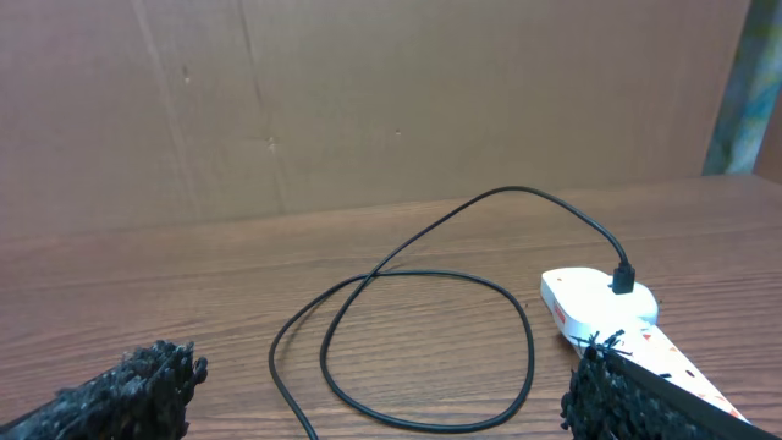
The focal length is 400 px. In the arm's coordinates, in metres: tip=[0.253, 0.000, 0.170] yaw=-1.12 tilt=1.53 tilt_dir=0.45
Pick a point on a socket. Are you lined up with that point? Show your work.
Socket: pixel (600, 301)
Going straight down, the gripper lands: below the image
Gap right in the image ≈ 0.148 m
Gap up in the image ≈ 0.172 m
Image right, in the arm's axes = (cos(yaw), sin(yaw)) = (cos(-1.12), sin(-1.12)) = (0.436, -0.900)
Image up, in the arm's axes = (-sin(yaw), cos(yaw)) = (0.900, 0.436)
Move = gap right · image right + gap up · image up = 0.148 · (0.436, -0.900) + 0.172 · (0.900, 0.436) = (0.219, -0.058) m
New position = tip + move = (0.253, 0.000) + (0.219, -0.058) = (0.472, -0.058) m
Distance to move = √(0.219² + (-0.058)²) = 0.227 m
Lined up (within 0.02 m)? 0.227 ≥ 0.02, so no
